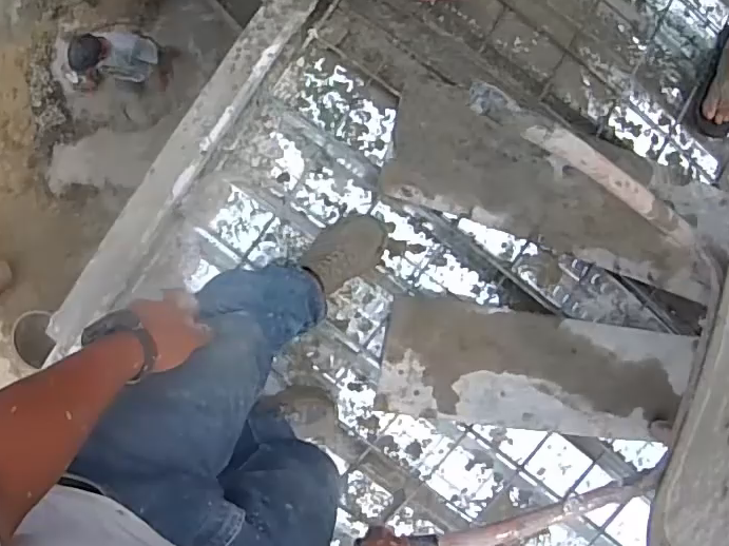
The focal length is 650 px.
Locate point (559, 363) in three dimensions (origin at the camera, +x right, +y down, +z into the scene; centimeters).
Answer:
(41.0, 18.6, 129.3)

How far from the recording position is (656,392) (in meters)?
1.31

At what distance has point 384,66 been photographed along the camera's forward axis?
1.24 metres

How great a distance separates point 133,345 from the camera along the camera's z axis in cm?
54.2

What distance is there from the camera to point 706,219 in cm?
125.0

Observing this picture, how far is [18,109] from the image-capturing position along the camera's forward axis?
407.7 centimetres

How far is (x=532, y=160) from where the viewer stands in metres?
1.24

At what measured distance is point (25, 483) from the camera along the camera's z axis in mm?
371

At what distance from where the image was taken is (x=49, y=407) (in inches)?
16.21

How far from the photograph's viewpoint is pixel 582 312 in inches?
51.13

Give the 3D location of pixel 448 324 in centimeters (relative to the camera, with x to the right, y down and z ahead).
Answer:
(16.7, 10.1, 127.0)

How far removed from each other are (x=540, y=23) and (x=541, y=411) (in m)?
0.79

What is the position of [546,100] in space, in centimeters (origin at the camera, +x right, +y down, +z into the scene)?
(38.8, -34.4, 127.3)
